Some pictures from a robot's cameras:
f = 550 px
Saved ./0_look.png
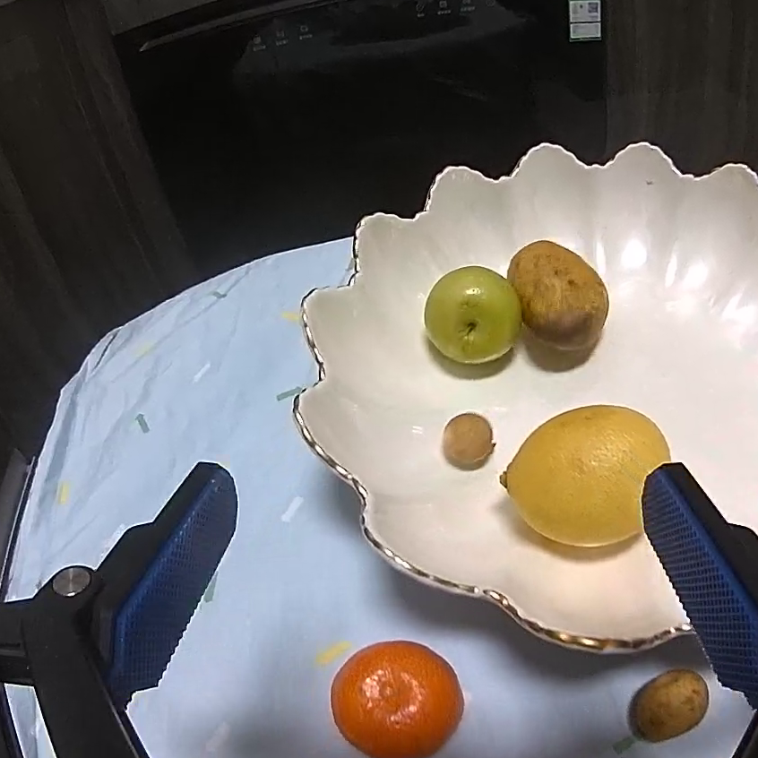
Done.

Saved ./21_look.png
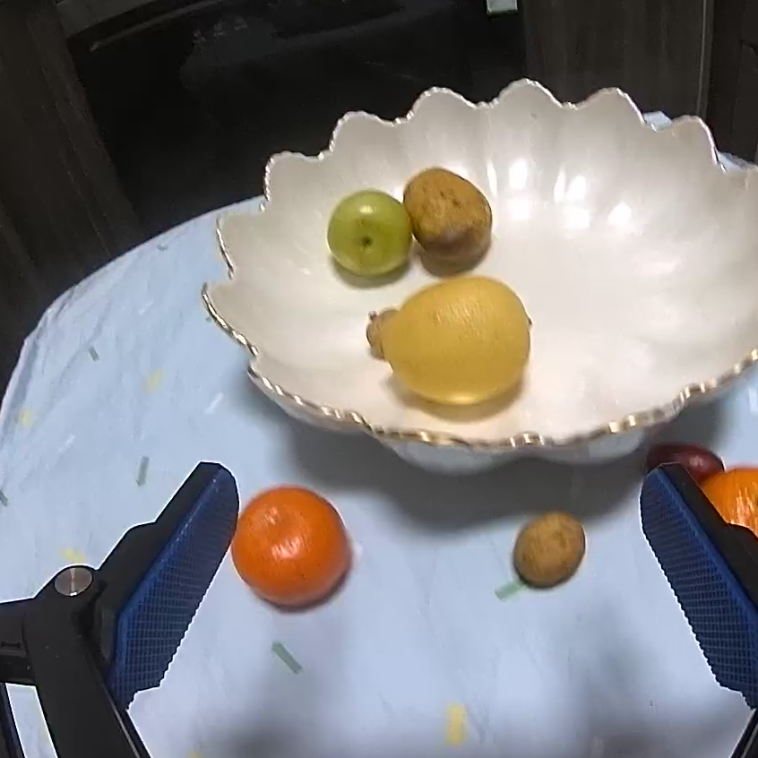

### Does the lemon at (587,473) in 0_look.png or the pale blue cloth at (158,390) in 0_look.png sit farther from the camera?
The pale blue cloth, it's more distant.

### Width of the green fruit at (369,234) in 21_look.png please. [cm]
Something like 4.7 cm.

